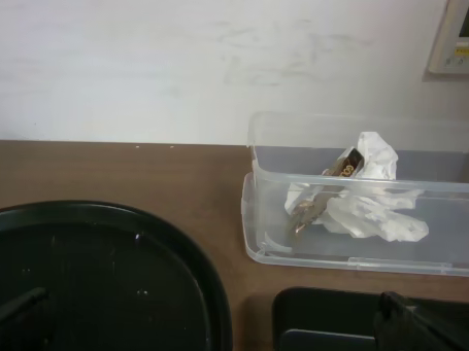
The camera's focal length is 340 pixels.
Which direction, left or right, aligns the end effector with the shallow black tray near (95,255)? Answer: left
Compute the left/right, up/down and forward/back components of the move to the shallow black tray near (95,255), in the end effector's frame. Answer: left 12.6 cm, down 14.6 cm, forward 22.0 cm
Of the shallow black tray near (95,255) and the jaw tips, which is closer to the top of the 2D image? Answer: the shallow black tray near (95,255)
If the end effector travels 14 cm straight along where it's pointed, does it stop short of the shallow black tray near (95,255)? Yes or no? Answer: yes
